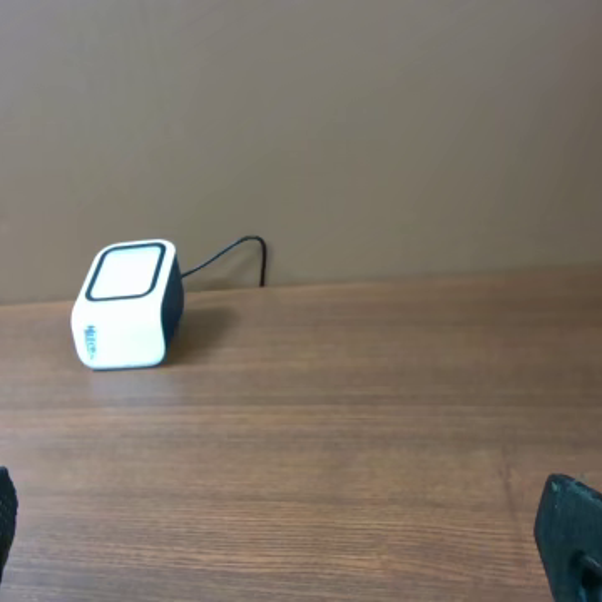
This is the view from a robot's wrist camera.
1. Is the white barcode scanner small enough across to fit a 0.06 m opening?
no
